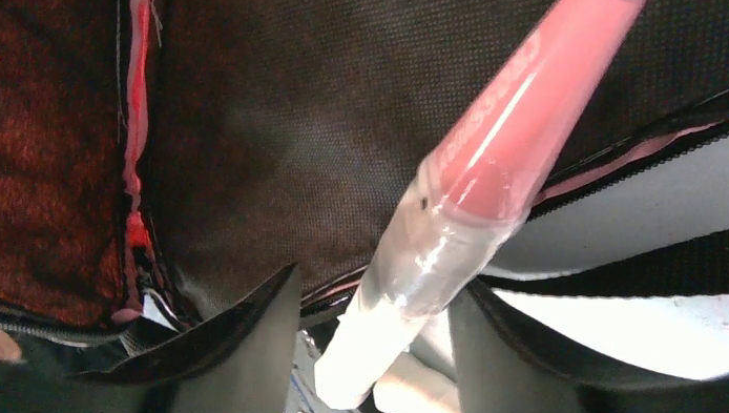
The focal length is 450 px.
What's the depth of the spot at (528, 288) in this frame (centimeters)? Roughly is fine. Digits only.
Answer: 15
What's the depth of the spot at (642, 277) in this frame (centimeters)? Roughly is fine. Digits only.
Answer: 12
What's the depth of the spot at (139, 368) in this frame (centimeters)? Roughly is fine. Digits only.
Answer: 7
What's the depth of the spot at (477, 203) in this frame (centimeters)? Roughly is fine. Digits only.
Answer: 9
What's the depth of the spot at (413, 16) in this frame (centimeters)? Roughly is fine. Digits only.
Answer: 13
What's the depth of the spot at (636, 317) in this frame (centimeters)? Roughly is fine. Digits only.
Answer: 13
